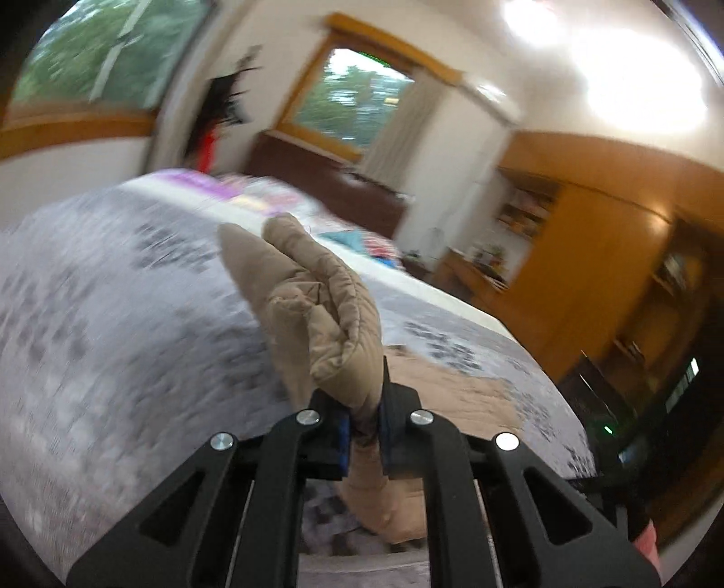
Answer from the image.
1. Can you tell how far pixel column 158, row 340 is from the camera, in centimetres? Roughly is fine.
Depth: 23 cm.
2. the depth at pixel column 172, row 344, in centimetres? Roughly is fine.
The depth is 24 cm.
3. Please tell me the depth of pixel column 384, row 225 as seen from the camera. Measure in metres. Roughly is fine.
Depth: 2.94 m.
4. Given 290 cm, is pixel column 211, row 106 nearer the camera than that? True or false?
True
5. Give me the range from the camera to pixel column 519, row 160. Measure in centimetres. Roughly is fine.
Roughly 243 cm.
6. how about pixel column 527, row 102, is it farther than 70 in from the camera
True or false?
True
